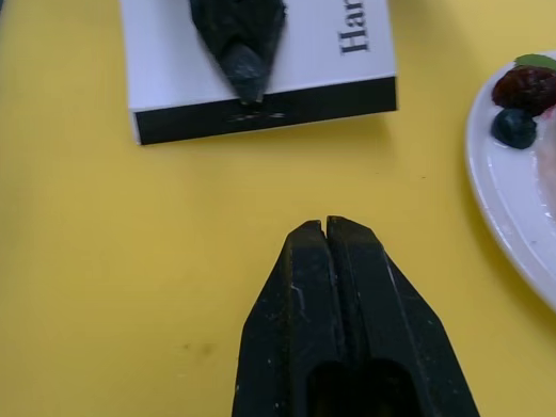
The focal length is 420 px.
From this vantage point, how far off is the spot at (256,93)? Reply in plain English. About 4.8 inches.
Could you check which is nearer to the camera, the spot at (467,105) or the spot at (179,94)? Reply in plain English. I'd say the spot at (179,94).
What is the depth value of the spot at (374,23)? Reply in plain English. The spot at (374,23) sits about 4.8 inches away.
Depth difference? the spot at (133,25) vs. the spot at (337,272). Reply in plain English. Looks like 2.1 inches.
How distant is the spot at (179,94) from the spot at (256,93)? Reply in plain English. Best guess: 1.0 inches.
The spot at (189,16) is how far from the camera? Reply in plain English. Looks like 4.9 inches.
